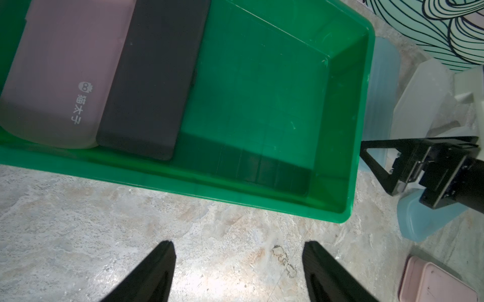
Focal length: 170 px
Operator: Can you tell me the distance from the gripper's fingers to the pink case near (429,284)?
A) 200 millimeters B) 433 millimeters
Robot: B
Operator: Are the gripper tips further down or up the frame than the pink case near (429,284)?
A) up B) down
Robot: A
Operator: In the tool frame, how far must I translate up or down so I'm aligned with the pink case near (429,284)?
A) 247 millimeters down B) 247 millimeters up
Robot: A
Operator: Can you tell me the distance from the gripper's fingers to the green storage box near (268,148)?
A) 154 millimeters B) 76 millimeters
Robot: A
